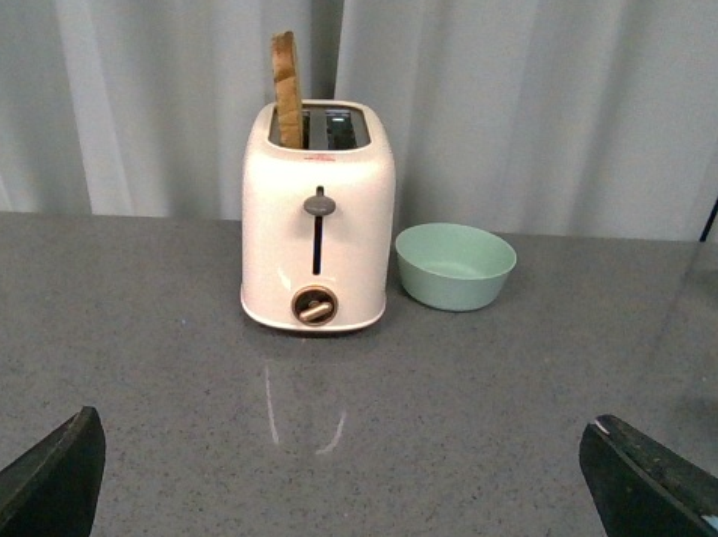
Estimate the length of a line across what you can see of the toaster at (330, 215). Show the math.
Physical size: about 12.2 cm
Edge pixels: (242, 214), (391, 217)
Size in pixels = sqrt((391 - 242)^2 + (217 - 214)^2) = 149 px
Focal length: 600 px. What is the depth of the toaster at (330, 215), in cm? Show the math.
Distance = focal length * physical size / size in pixels = 600 * 12.2 / 149 = 49.1 cm
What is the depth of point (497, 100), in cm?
65.3
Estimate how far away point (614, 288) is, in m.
0.65
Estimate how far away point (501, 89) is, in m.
0.65
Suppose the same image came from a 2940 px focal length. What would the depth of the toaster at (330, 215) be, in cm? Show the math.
Distance = focal length * physical size / size in pixels = 2940 * 12.2 / 149 = 240.7 cm
